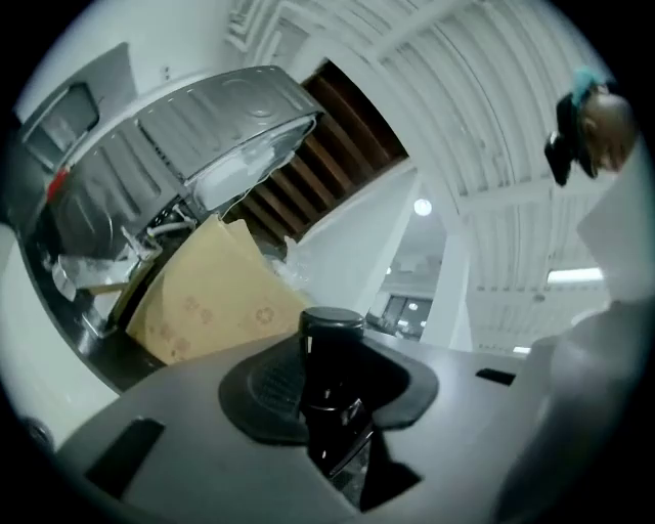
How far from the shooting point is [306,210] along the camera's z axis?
72.08 inches

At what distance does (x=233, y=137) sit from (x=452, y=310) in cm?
175.4

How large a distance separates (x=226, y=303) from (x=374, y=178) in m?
1.719

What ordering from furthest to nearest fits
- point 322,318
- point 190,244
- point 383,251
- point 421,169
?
point 421,169 > point 383,251 > point 190,244 > point 322,318

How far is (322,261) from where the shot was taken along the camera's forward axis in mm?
1270

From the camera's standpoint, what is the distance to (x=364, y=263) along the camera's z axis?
0.844 m

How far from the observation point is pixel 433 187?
1.278m

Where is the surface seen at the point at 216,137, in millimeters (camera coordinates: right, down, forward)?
(-412, -453, 425)

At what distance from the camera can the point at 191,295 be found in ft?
0.662

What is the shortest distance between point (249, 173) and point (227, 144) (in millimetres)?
208

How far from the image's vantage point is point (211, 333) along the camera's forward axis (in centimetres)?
21.1

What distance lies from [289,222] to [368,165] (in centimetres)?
117.0

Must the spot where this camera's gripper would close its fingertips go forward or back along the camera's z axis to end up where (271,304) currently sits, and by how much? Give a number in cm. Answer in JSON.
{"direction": "forward", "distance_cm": 14.6}

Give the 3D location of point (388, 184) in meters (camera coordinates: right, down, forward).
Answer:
(0.686, -0.786, 1.522)

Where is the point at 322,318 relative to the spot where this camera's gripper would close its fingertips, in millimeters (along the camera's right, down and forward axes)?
(-9, -14, -16)

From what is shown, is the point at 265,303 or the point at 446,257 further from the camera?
the point at 446,257

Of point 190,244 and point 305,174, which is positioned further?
point 305,174

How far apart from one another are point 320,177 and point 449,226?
5.200 feet

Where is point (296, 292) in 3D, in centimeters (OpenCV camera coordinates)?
(-5.4, 6.6, 28.0)

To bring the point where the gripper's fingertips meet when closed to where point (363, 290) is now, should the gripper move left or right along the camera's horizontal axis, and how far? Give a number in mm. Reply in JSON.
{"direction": "right", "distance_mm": 174}

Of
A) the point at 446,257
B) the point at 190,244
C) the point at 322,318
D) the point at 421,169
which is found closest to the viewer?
the point at 322,318

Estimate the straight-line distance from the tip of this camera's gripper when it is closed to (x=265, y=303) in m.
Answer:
0.182

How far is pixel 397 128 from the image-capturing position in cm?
104.3

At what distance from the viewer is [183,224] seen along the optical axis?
474 mm

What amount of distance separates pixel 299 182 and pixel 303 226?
0.571 metres

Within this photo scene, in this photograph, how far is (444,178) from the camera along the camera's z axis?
3.747ft
